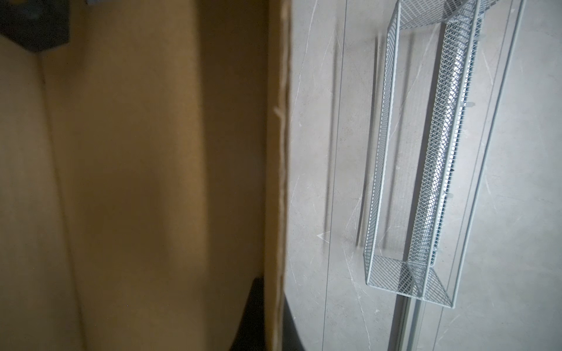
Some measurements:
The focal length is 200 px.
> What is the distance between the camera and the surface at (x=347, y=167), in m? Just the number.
0.438
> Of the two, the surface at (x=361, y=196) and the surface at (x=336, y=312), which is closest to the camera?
surface at (x=361, y=196)
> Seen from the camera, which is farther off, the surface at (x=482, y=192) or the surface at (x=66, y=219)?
surface at (x=482, y=192)
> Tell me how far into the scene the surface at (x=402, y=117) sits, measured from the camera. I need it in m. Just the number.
0.391
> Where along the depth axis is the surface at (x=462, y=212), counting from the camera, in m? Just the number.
0.390
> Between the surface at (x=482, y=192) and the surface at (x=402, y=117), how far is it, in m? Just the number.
0.199
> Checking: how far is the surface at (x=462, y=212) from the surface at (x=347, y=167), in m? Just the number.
0.232
